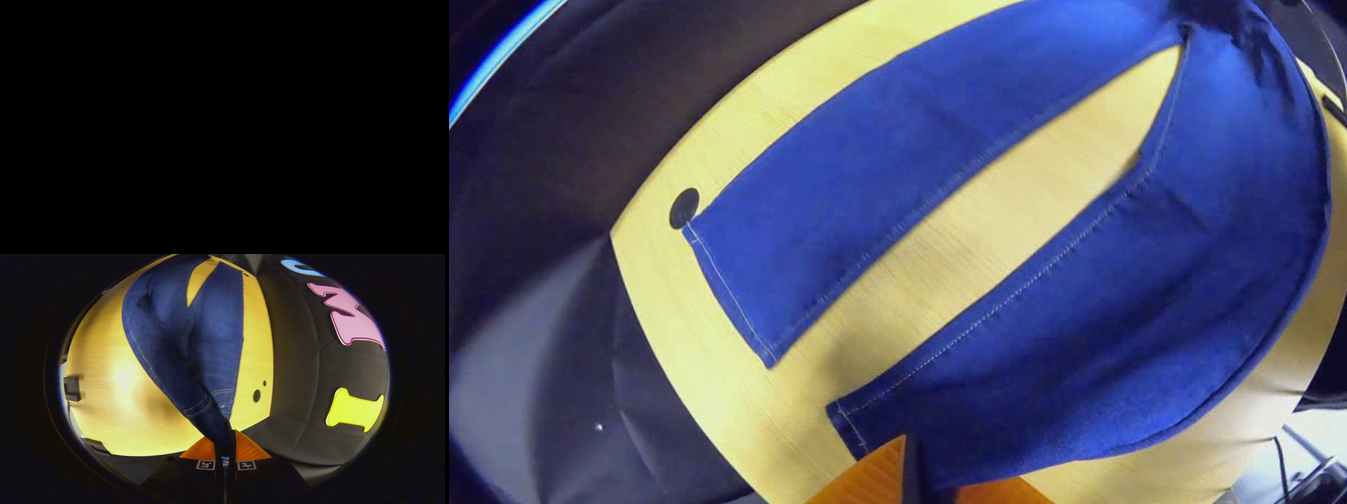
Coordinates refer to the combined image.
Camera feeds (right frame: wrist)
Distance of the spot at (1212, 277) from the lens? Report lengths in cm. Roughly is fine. It's 17 centimeters away.
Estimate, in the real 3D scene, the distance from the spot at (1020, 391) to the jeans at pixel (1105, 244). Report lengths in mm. About 125 millimeters, straight-line.
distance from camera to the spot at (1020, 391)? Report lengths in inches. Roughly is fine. The spot at (1020, 391) sits about 7 inches away.
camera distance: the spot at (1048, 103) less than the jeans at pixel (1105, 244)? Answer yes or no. No
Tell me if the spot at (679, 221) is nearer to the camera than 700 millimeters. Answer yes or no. Yes
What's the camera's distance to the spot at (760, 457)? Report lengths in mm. About 235 millimeters from the camera.
